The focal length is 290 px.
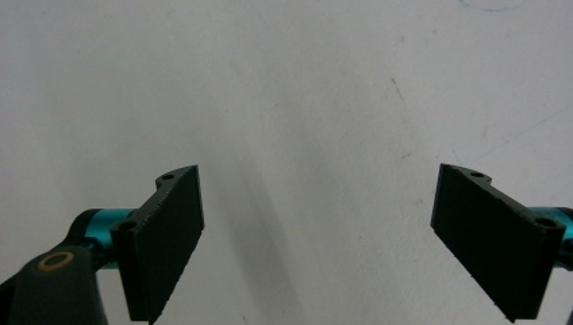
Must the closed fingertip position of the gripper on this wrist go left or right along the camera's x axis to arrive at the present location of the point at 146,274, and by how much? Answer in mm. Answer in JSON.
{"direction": "left", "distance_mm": 40}

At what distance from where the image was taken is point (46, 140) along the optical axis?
0.154 meters

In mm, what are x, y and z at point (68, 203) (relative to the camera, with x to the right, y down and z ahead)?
(-114, 22, 152)

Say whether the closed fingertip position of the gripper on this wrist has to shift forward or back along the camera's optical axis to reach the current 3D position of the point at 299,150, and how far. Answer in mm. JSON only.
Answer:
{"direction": "forward", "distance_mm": 53}

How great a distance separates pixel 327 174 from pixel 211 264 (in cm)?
8.0

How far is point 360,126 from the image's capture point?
0.170 metres

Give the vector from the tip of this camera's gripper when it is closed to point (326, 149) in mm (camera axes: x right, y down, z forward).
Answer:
(14, -14, 55)

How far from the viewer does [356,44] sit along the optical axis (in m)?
0.175

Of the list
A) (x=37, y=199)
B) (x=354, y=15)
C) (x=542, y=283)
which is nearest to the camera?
(x=542, y=283)

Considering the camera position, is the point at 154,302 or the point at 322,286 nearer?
the point at 154,302

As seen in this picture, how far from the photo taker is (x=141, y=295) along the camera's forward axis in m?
0.065

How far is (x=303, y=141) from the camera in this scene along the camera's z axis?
166 mm

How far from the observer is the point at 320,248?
0.530ft

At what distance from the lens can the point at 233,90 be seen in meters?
0.166

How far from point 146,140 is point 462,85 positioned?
18.8 cm

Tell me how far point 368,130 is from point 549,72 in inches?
4.99

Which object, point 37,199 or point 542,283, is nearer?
point 542,283

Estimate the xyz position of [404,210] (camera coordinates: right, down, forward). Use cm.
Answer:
(6.8, 2.8, 16.8)

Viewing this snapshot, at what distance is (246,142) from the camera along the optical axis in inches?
6.44

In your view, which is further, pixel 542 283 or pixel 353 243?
pixel 353 243

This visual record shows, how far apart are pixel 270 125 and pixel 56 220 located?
0.122 m

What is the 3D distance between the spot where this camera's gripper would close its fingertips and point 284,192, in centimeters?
5.2

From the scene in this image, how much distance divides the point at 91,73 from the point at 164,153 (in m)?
0.060

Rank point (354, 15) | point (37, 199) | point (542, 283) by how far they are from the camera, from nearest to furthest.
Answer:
point (542, 283) → point (37, 199) → point (354, 15)

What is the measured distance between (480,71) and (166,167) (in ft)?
0.642

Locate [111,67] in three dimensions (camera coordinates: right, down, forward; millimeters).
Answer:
(-96, -52, 161)

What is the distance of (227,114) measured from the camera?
164mm
